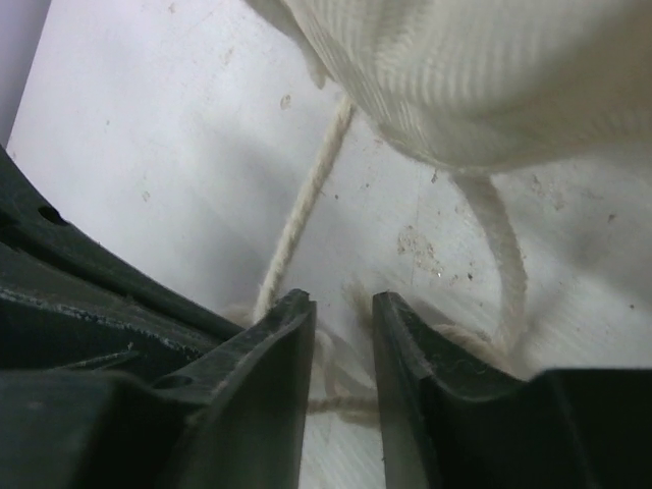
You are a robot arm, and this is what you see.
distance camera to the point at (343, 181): 18.3 centimetres
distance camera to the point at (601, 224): 12.0 centimetres
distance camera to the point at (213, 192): 24.0 centimetres
